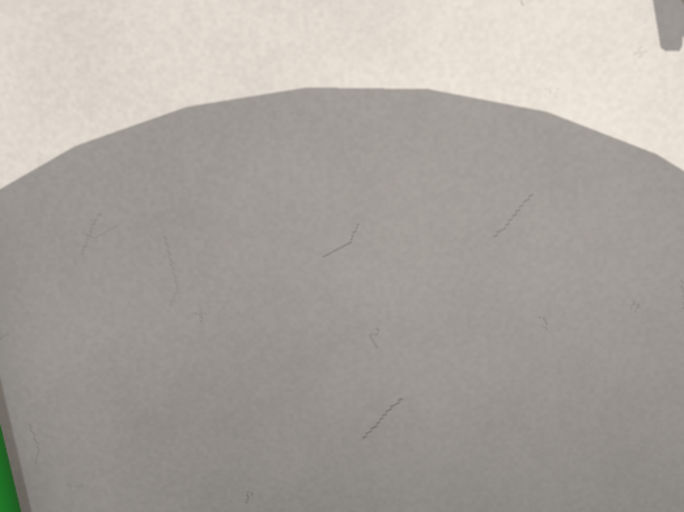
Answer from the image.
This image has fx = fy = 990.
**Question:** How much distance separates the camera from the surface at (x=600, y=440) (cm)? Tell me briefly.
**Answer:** 12.7 centimetres from the camera.

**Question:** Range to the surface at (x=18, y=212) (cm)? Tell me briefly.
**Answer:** 11.7 centimetres.

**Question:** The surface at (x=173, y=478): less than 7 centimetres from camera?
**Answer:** No

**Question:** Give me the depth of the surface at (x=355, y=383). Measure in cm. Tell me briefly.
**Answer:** Somewhere near 12.4 centimetres.

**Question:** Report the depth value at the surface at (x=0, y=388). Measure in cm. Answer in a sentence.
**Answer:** The surface at (x=0, y=388) sits about 12.4 centimetres away.

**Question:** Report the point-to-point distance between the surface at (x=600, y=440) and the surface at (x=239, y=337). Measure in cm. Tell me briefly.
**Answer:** Straight line: 4.7 centimetres.

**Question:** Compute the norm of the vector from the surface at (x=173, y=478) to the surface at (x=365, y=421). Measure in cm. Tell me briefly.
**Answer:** 2.6 centimetres or so.

